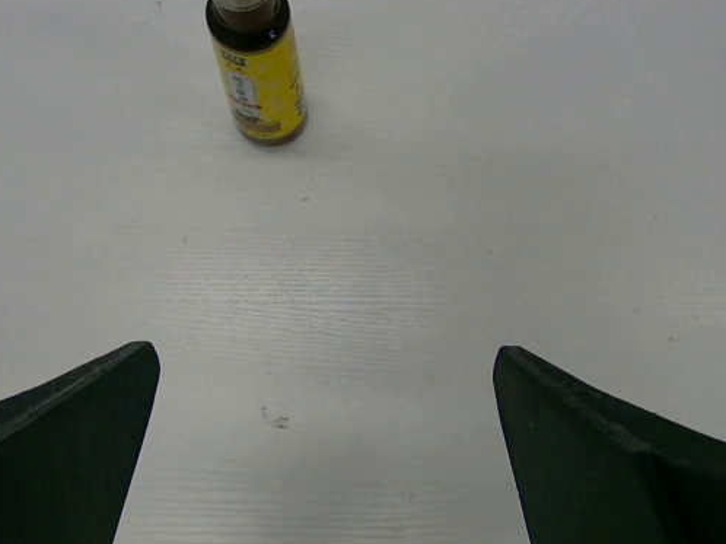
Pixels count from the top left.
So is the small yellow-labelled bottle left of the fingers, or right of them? Left.
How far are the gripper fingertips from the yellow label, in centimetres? Approximately 17.0 cm.
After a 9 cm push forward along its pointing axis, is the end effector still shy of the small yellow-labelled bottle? Yes.
